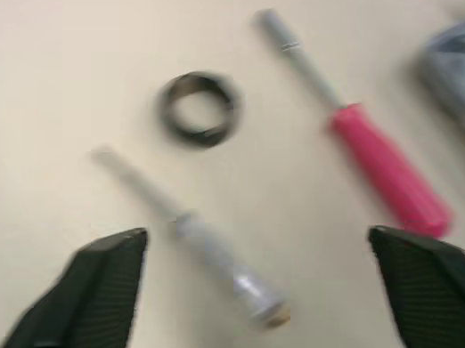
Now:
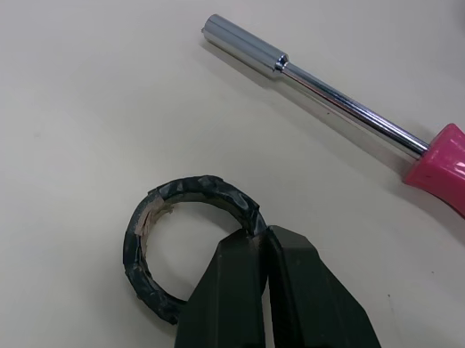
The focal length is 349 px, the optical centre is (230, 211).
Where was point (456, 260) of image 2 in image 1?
[350, 173]
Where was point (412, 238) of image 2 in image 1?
[333, 154]
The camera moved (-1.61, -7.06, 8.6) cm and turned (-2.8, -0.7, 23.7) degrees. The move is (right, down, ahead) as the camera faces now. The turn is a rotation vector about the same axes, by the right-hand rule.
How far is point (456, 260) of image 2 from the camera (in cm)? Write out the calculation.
Same point in image 1: (350, 173)
Lens distortion: too large to triangulate
Depth by eye ≈ 10.4 cm
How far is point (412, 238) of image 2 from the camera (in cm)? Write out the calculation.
Same point in image 1: (333, 154)
Lens distortion: small
Without the rotation = (333, 154) rotated by (2.8, 0.7, -23.7) degrees = (303, 98)
Disparity in y = 98 - 238 = -140 px
Pixels from centre = 98 - 211 = -113 px
Depth = (focal length * move down - pixels from centre * move ahead) / disparity = (349 * (-7.06) - (-113) * 8.6) / (-140) = (-2463.94 - (-971.8)) / (-140) = -1492.14 / (-140) = 10.7 cm
